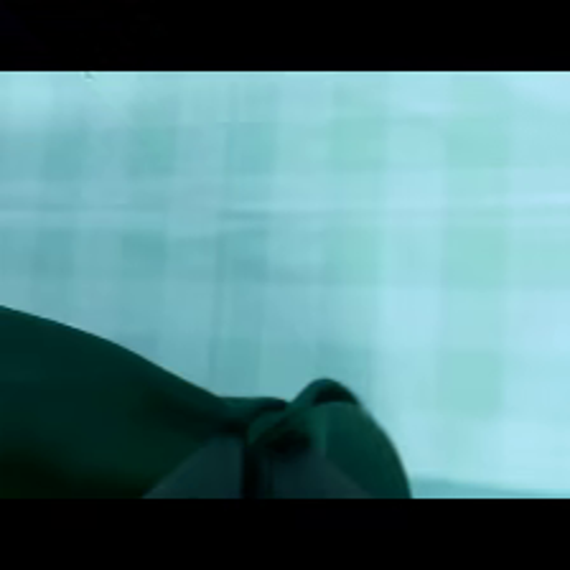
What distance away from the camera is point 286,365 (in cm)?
41.6

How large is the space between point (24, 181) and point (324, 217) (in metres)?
0.26

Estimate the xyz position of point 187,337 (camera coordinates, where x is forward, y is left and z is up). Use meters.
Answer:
(0.442, 0.046, -0.016)

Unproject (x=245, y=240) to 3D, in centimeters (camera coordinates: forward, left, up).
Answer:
(44.0, 0.1, 5.8)

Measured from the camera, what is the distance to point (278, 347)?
0.42 m

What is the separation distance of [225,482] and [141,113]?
404mm

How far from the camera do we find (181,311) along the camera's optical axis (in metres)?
0.45

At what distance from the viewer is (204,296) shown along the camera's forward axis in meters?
0.44

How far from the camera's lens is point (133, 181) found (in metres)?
0.47

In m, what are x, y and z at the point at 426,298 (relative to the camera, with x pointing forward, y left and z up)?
(0.397, -0.121, 0.012)

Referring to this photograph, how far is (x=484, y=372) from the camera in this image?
0.38 m

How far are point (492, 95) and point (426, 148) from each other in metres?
0.05

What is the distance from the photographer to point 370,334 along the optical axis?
0.40m

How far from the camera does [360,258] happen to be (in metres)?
0.41

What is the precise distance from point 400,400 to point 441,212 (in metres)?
0.13

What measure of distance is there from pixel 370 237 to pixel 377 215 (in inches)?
0.69

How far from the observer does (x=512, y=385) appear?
370mm
